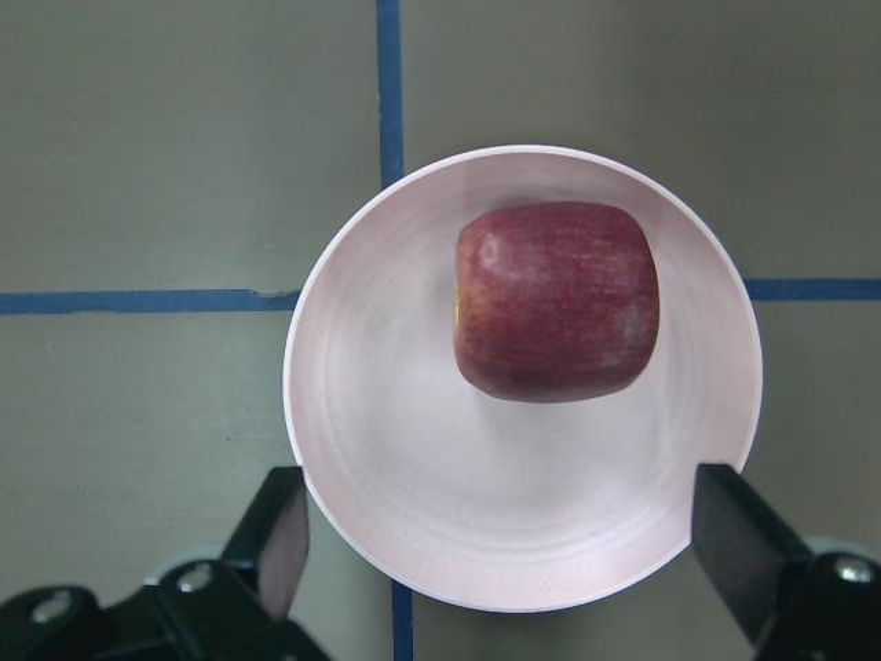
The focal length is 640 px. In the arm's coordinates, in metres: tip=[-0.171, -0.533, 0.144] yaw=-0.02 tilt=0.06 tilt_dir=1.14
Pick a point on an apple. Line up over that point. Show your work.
Apple: pixel (558, 306)
Going straight down, the gripper lands at: (477, 372)
Gap right in the picture ≈ 0.022 m
Gap up in the picture ≈ 0.038 m
Picture right, in the arm's axes = (cos(yaw), sin(yaw)) = (cos(-0.02), sin(-0.02)) = (1.000, -0.020)
Picture up, in the arm's axes = (-sin(yaw), cos(yaw)) = (0.020, 1.000)
Move = gap right × picture right + gap up × picture up = 0.022 × (1.000, -0.020) + 0.038 × (0.020, 1.000) = (0.023, 0.038) m
New position = tip + move = (-0.171, -0.533) + (0.023, 0.038) = (-0.148, -0.495) m
Length of the move = √(0.023² + 0.038²) = 0.044 m
Already lined up (within 0.02 m)? 0.044 ≥ 0.02, so no
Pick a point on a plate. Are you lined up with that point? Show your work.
Plate: pixel (490, 503)
Going straight down, the gripper lands at: (477, 372)
Gap right in the picture ≈ 0.005 m
Gap up in the picture ≈ -0.060 m
Picture right, in the arm's axes = (cos(yaw), sin(yaw)) = (cos(-0.02), sin(-0.02)) = (1.000, -0.020)
Picture up, in the arm's axes = (-sin(yaw), cos(yaw)) = (0.020, 1.000)
Move = gap right × picture right + gap up × picture up = 0.005 × (1.000, -0.020) + (-0.060) × (0.020, 1.000) = (0.004, -0.060) m
New position = tip + move = (-0.171, -0.533) + (0.004, -0.060) = (-0.167, -0.593) m
Length of the move = √(0.004² + (-0.060)²) = 0.060 m
Lined up (within 0.02 m)? 0.060 ≥ 0.02, so no
